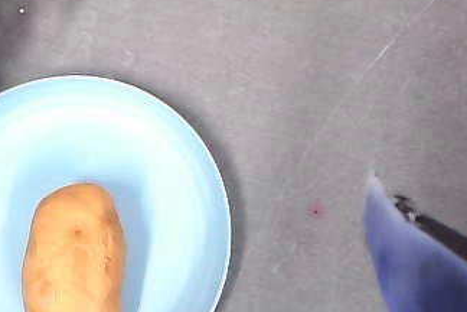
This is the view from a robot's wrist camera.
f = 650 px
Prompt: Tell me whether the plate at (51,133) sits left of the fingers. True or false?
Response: True.

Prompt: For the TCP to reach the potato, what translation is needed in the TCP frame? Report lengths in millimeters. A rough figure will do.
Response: Getting the fingertips onto the potato requires moving 36 mm to the left, 140 mm down and 181 mm forward.

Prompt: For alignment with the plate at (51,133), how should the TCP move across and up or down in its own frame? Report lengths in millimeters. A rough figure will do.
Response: To line the gripper up with the plate at (51,133) in its own frame, it should move 62 mm to the left and 118 mm down.

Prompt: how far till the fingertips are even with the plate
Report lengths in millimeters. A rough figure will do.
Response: The forward offset of the plate from the gripper's fingertips along the approach axis is 277 mm.

